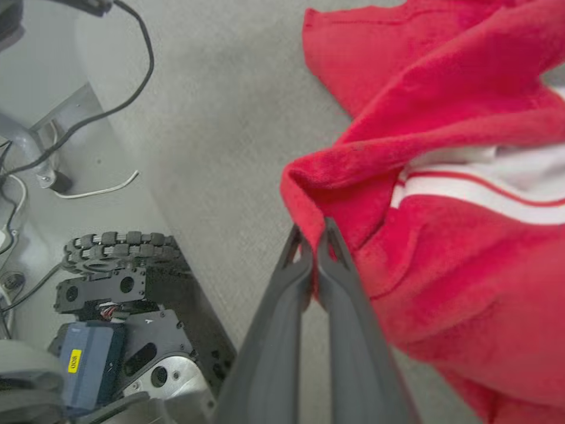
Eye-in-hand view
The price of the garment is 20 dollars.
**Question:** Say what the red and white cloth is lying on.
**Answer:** It is lying on a grey surface.

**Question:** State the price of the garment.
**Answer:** The garment costs 20 dollars.

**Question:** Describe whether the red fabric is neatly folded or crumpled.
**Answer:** Loosely crumpled

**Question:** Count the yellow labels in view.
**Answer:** There is one yellow label.

**Question:** From this vantage point, how far off is the yellow sticker @ (74, 360), in meters? Roughly is fine.
**Answer:** 0.41

**Question:** How far off is pixel (418, 121) from the yellow sticker @ (74, 360), in meters? Roughly is fine.
**Answer:** 0.51

